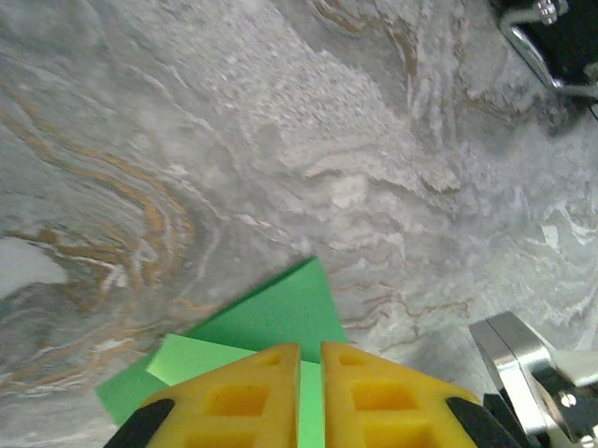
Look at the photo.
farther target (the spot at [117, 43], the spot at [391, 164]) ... The spot at [391, 164].
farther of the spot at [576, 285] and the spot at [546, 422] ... The spot at [576, 285].
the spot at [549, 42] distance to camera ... 0.256m.
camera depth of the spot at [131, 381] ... 0.128m.
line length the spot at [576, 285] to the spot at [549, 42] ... 0.230m.
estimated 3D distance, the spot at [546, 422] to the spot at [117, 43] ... 0.220m.
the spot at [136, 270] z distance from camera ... 0.127m.
